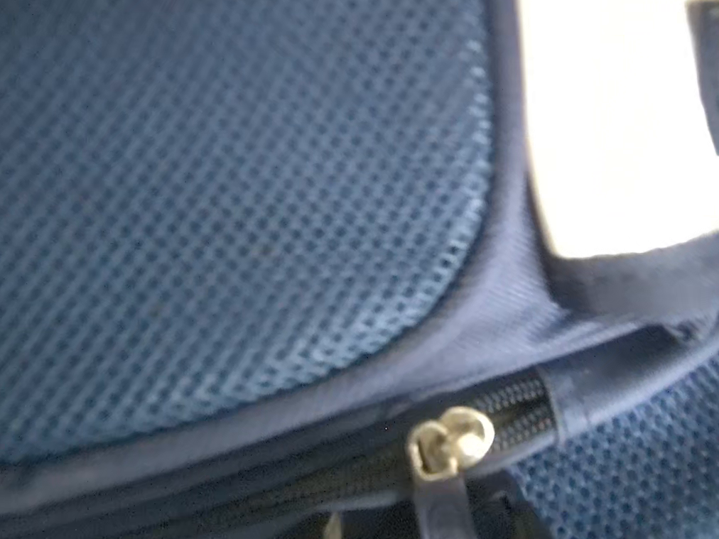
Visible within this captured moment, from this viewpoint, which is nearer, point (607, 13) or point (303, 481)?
point (607, 13)

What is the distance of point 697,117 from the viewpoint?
65mm

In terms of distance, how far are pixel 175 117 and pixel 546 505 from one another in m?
0.09

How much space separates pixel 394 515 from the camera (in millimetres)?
89

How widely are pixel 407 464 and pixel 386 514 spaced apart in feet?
0.04

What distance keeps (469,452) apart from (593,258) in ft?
0.12

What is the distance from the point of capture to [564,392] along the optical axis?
0.281 feet

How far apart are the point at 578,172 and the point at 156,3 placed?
59 mm

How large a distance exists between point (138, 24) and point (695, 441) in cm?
12.7

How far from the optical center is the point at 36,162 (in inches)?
2.63

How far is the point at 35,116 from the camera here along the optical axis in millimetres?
66

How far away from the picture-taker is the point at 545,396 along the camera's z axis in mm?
86

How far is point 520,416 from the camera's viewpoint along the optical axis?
3.39 inches

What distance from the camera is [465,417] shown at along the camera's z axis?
85 millimetres

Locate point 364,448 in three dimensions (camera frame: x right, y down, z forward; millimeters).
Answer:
(1, 30, 87)

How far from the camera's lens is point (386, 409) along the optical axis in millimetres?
86

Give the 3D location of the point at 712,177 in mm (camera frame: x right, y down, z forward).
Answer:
(55, -13, 67)

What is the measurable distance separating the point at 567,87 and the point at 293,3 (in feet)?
0.12

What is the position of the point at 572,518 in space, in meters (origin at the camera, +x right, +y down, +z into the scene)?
(0.044, 0.048, 0.095)
